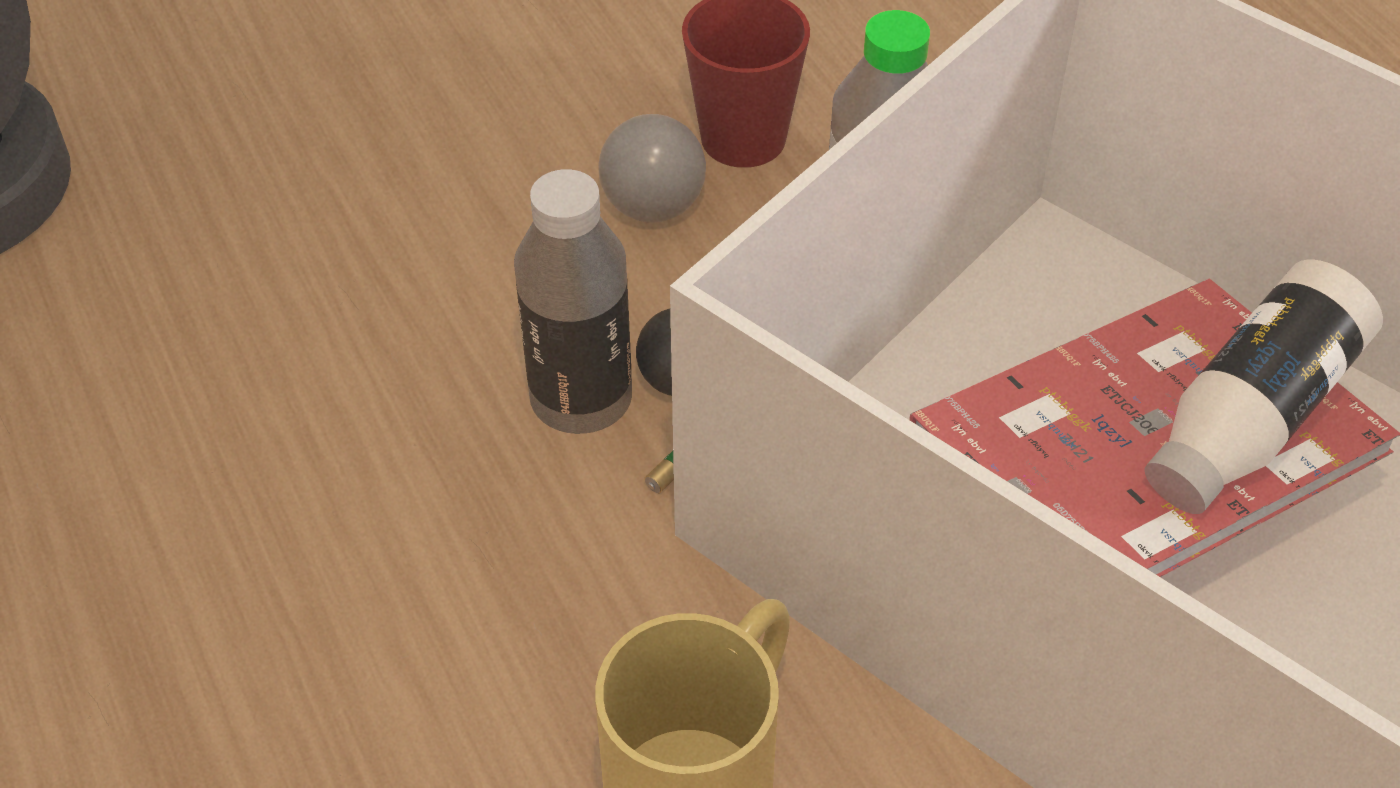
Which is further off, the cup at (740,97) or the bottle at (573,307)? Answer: The cup
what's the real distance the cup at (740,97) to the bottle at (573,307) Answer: 7.8in
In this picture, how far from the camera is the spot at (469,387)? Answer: 35.6in
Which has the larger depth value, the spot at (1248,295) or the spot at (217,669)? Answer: The spot at (1248,295)
